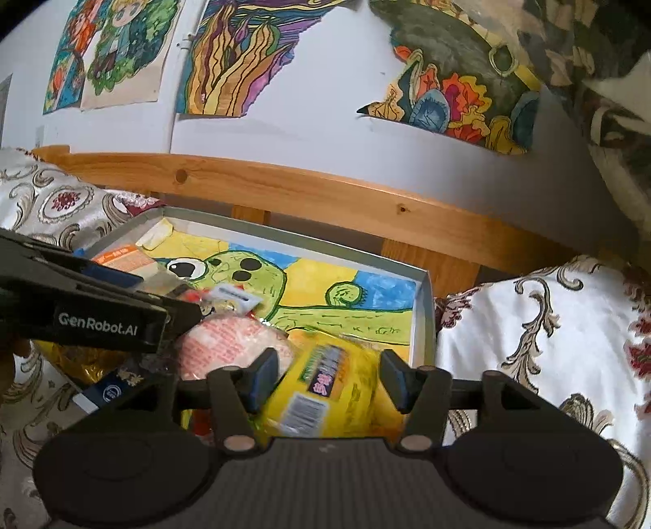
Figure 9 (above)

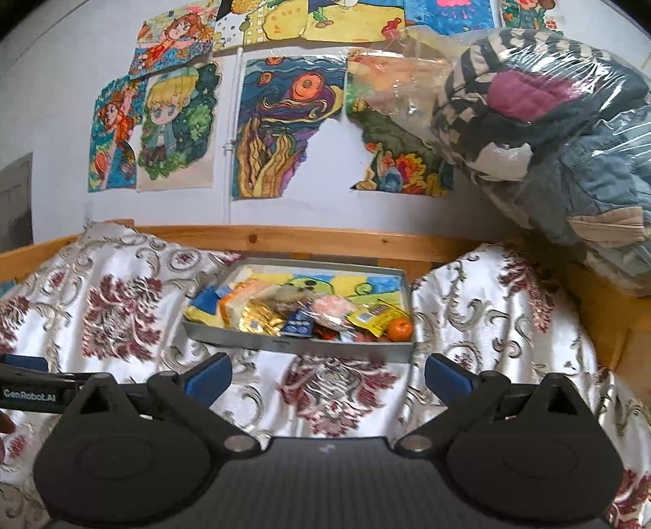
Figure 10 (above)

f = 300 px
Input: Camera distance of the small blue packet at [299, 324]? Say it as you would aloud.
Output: Four hundred thirteen millimetres.
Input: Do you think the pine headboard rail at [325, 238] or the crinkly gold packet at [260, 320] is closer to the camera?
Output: The crinkly gold packet.
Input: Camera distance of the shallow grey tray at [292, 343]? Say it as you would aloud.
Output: Four hundred three millimetres.
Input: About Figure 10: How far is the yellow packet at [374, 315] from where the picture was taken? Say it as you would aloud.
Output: Four hundred twenty-five millimetres.
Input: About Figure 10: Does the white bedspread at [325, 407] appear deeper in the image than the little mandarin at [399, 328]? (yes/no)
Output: No.
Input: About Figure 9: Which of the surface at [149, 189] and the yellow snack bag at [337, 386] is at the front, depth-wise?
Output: The yellow snack bag at [337, 386].
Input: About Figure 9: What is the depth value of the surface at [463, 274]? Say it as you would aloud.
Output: Three hundred twenty-one millimetres.
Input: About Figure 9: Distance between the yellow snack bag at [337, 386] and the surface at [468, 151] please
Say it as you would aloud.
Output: Three hundred forty-five millimetres.
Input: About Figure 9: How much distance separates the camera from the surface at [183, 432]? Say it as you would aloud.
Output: Fifty-four millimetres.
